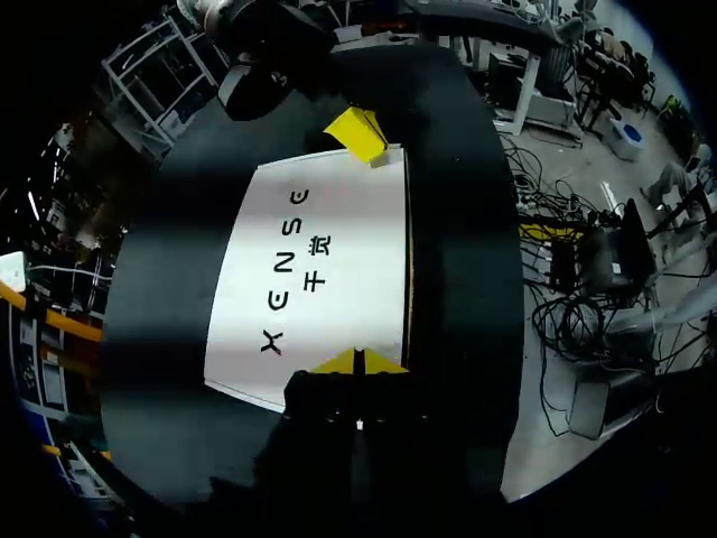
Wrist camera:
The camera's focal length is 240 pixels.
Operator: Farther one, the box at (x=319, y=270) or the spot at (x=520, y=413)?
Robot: spot at (x=520, y=413)
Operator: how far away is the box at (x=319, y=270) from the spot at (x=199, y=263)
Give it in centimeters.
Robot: 17.8
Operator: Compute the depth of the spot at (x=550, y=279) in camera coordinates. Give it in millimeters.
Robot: 700
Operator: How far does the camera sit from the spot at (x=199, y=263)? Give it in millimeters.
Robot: 225
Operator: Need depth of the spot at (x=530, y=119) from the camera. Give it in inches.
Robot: 40.7
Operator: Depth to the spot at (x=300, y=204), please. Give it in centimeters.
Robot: 16.4
